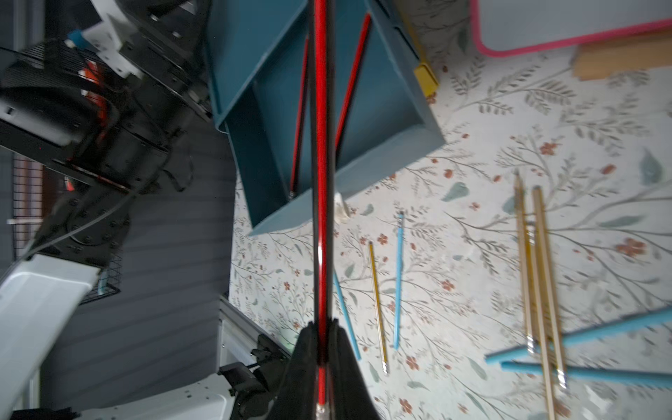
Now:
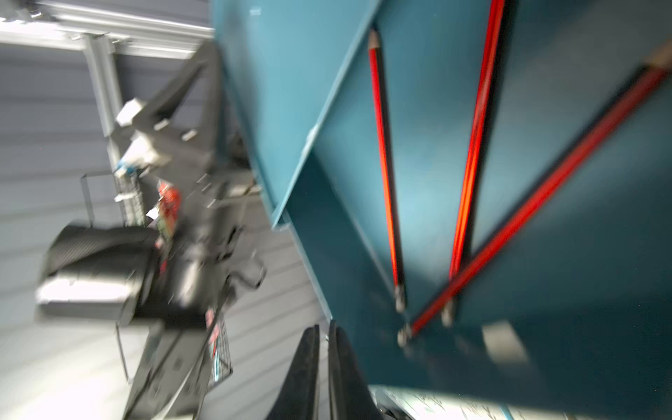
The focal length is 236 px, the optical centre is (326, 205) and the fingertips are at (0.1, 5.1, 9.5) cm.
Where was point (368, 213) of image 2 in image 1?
[281, 147]
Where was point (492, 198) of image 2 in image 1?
[353, 131]
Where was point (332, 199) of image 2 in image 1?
[260, 128]
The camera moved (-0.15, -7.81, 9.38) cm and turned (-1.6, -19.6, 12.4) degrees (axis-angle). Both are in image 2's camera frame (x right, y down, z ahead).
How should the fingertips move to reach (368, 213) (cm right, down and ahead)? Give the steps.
Match in image 1: (281, 147)
Lens distortion: small, but non-square pixels can throw off triangulation
Estimated depth: about 19.7 cm
Right of the camera = (x - centre x) * depth / focal length = (368 - 326) * 19.7 / 236 = 3.5 cm
Down from the camera = (y - centre y) * depth / focal length = (213 - 205) * 19.7 / 236 = 0.7 cm
From the fingertips = (right, down, depth) - fingertips = (3.5, 0.7, 19.7) - (0.1, 5.1, 9.5) = (3.4, -4.4, 10.2) cm
Would closing now pinch that exact spot? no
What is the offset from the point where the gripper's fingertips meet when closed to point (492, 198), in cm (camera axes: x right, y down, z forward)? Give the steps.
Match in image 1: (353, 131)
Lens distortion: small, but non-square pixels can throw off triangulation
Estimated depth: about 12.0 cm
Right of the camera = (x - centre x) * depth / focal length = (492 - 326) * 12.0 / 236 = 8.4 cm
Down from the camera = (y - centre y) * depth / focal length = (198 - 205) * 12.0 / 236 = -0.4 cm
From the fingertips = (right, down, depth) - fingertips = (8.4, -0.4, 12.0) - (0.1, 5.1, 9.5) = (8.3, -5.5, 2.5) cm
Would closing now pinch that exact spot? no
